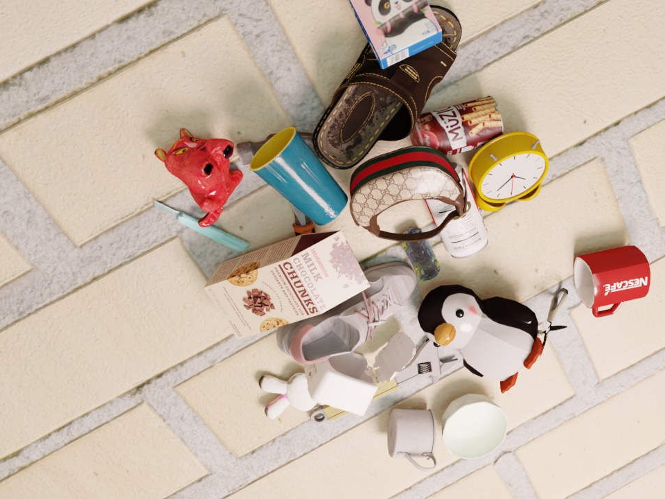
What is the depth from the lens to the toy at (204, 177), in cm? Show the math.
Opposite edges: (181, 129), (226, 202)
Real size across the view ≈ 11.7 cm
Size in pixels = √((226 − 181)² + (202 − 129)²) = 86 px
Focal length ≈ 640 px
Distance = focal length × real size ÷ size in pixels = 640 × 11.7 ÷ 86 = 87.1 cm
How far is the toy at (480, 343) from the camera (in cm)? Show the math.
Opposite edges: (432, 289), (531, 367)
Real size across the view ≈ 20.0 cm
Size in pixels = √((531 − 432)² + (367 − 289)²) = 126 px
Distance = focal length × real size ÷ size in pixels = 640 × 20.0 ÷ 126 = 101.6 cm
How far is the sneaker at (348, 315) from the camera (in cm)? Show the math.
Opposite edges: (285, 353), (412, 268)
Real size across the view ≈ 22.6 cm
Size in pixels = √((412 − 285)² + (353 − 268)²) = 153 px
Distance = focal length × real size ÷ size in pixels = 640 × 22.6 ÷ 153 = 94.5 cm
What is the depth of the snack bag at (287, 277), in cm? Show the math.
Opposite edges: (216, 306), (357, 259)
Real size across the view ≈ 20.9 cm
Size in pixels = √((357 − 216)² + (306 − 259)²) = 149 px
Distance = focal length × real size ÷ size in pixels = 640 × 20.9 ÷ 149 = 89.8 cm
